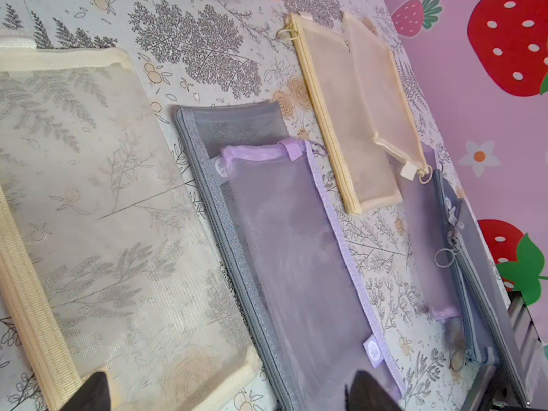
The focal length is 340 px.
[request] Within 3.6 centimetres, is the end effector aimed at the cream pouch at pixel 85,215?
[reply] no
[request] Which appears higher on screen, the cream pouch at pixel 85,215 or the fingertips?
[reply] the cream pouch at pixel 85,215
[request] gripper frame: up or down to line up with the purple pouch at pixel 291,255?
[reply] down
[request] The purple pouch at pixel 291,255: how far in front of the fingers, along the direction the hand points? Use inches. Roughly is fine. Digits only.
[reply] 7
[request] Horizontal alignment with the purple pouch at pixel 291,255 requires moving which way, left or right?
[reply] right
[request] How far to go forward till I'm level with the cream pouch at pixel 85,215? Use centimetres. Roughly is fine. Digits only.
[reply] 11
